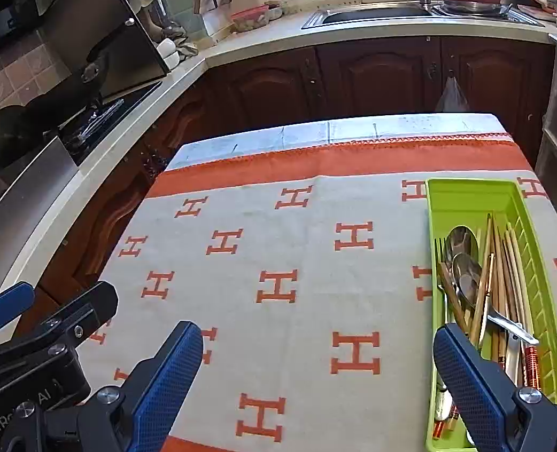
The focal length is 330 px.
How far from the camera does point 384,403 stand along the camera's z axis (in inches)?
9.63

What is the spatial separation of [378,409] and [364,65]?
91.0 centimetres

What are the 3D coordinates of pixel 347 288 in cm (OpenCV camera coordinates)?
(7.3, 6.7, 34.0)

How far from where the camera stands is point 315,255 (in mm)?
385

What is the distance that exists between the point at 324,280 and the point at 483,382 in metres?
0.285

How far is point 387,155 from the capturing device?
1.593ft

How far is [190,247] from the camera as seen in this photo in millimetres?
458

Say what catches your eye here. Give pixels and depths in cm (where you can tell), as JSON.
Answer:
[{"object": "steel sink", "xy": [376, 14]}, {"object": "green tray", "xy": [544, 282], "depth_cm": 22.5}, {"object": "stove", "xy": [101, 117], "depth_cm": 77.5}]

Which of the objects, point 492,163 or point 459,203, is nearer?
point 459,203

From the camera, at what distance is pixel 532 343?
0.665ft

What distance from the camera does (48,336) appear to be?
96mm

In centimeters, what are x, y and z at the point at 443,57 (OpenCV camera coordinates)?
(46.7, -50.5, 78.5)

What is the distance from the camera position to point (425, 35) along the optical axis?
0.752 meters

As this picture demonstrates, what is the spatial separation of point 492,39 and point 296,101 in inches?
25.45

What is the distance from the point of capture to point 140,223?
544mm

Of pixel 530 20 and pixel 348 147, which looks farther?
pixel 530 20

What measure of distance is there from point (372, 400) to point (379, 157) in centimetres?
36.0
